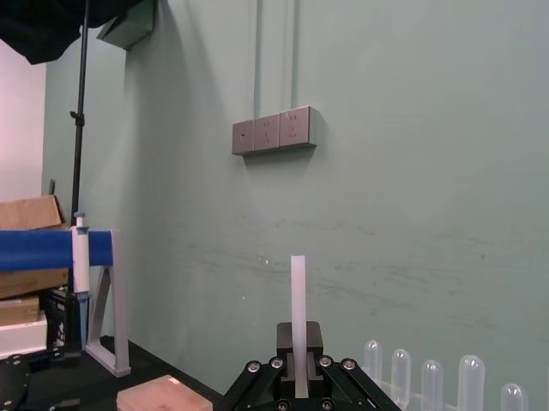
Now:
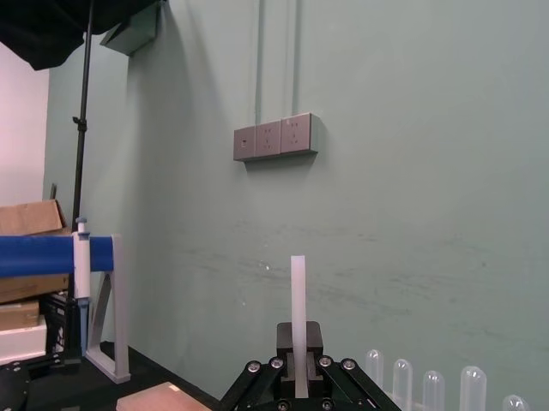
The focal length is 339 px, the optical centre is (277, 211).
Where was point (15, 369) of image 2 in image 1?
[15, 362]
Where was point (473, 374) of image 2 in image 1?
[472, 363]
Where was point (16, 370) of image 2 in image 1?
[16, 363]
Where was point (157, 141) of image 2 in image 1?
[155, 136]
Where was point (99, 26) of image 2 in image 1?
[95, 18]
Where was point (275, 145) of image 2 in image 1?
[274, 139]
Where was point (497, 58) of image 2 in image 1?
[497, 49]
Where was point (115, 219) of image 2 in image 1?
[114, 214]
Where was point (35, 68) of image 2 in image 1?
[31, 62]
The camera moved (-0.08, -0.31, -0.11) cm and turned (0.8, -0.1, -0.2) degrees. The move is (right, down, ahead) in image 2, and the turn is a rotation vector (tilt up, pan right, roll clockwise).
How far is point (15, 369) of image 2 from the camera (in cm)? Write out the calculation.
Same point in image 1: (15, 362)
Lens distortion: small
Without the rotation = (15, 362) rotated by (-0.8, 0.1, 0.2) degrees = (14, 367)
Parallax in y = 367 - 369 = -2 px, too small to triangulate
Depth by eye ≈ 40.2 cm
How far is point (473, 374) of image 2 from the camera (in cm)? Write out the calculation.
Same point in image 1: (472, 363)
Lens distortion: small
Without the rotation = (472, 363) rotated by (-0.8, 0.1, 0.2) degrees = (473, 370)
Parallax in y = 370 - 374 = -4 px, too small to triangulate
Depth by eye ≈ 20.9 cm
